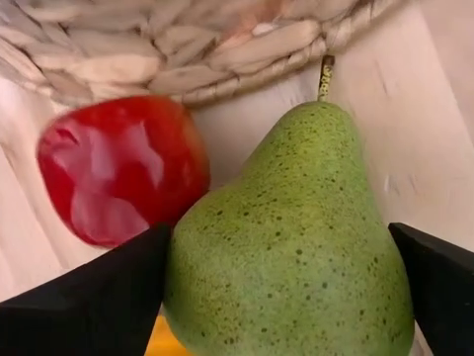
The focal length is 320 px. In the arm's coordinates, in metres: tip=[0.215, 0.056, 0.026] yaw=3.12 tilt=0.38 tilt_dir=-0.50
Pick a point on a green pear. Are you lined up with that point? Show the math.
Green pear: at (291, 248)
Where the gripper would land: (285, 233)
Offset right in the image ≈ 0.010 m
Offset up in the image ≈ 0.009 m, ignoring height (the point only appears below the landing spot because of the viewpoint)
Image right, in the arm's axes = (cos(yaw), sin(yaw)) = (cos(3.12), sin(3.12)) = (-1.000, 0.022)
Image up, in the arm's axes = (-sin(yaw), cos(yaw)) = (-0.022, -1.000)
Move = offset right × image right + offset up × image up = 0.010 × (-1.000, 0.022) + 0.009 × (-0.022, -1.000) = (-0.010, -0.009) m
New position = tip + move = (0.215, 0.056) + (-0.010, -0.009) = (0.205, 0.047) m
Distance to move = √((-0.010)² + (-0.009)²) = 0.013 m
Lined up (within 0.02 m)? 0.013 < 0.02, so yes
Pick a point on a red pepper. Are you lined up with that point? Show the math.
Red pepper: at (120, 168)
Where the gripper would land: (285, 233)
Offset right in the image ≈ -0.056 m
Offset up in the image ≈ 0.022 m
Image right, in the arm's axes = (cos(yaw), sin(yaw)) = (cos(3.12), sin(3.12)) = (-1.000, 0.022)
Image up, in the arm's axes = (-sin(yaw), cos(yaw)) = (-0.022, -1.000)
Move = offset right × image right + offset up × image up = -0.056 × (-1.000, 0.022) + 0.022 × (-0.022, -1.000) = (0.056, -0.023) m
New position = tip + move = (0.215, 0.056) + (0.056, -0.023) = (0.271, 0.033) m
Distance to move = √(0.056² + (-0.023)²) = 0.061 m
Lined up (within 0.02 m)? 0.061 ≥ 0.02, so no
